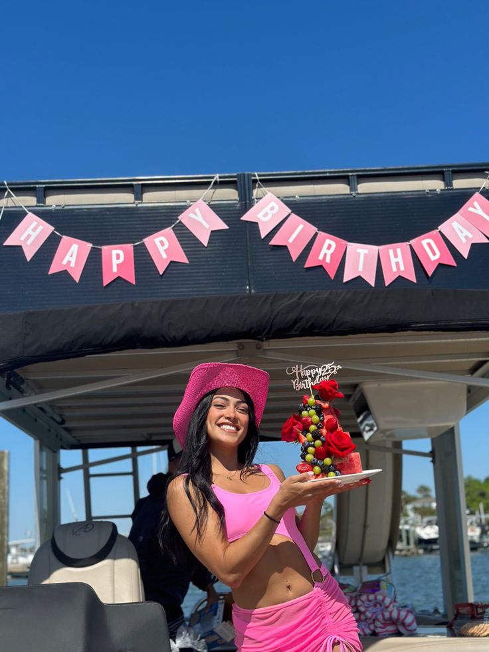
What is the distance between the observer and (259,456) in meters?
2.90

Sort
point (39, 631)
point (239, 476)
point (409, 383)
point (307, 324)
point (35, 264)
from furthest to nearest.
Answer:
point (409, 383), point (35, 264), point (307, 324), point (239, 476), point (39, 631)

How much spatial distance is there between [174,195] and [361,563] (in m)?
6.32

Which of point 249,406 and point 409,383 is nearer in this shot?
point 249,406

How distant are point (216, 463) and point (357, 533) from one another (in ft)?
23.5

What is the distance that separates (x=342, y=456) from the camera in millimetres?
2098

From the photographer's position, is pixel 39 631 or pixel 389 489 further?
pixel 389 489

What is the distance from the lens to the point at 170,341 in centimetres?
336

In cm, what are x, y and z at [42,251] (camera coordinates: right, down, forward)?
(-121, -45, 448)

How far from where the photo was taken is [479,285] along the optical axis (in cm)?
448

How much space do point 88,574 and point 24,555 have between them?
71609 millimetres

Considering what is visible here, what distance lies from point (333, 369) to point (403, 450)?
203 inches

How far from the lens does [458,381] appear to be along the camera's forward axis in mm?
4020

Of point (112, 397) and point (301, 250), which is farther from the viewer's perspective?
point (112, 397)

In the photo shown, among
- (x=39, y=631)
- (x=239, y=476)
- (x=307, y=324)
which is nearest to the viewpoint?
(x=39, y=631)

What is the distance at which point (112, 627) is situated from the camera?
2.07 metres

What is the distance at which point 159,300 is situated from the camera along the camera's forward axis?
3.43 metres

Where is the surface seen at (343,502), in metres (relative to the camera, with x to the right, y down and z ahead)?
(1.20, 2.12, 9.00)

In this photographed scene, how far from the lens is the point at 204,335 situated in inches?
132

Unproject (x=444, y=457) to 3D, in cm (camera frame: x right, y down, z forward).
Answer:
(189, 125, 708)

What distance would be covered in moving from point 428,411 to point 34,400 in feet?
9.47

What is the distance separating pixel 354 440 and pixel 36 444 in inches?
121

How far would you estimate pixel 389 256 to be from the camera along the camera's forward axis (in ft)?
14.8
